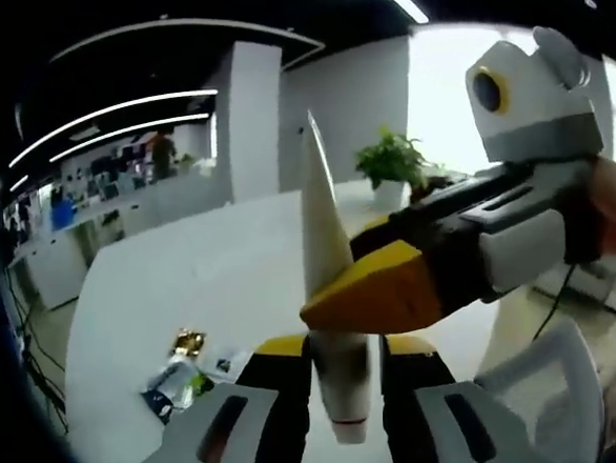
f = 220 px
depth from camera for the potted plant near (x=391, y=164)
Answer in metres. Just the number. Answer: 0.885
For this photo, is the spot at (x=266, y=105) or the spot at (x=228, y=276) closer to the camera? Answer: spot at (x=228, y=276)
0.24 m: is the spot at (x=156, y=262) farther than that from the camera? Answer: yes
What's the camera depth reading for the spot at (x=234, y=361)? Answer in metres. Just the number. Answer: 0.287
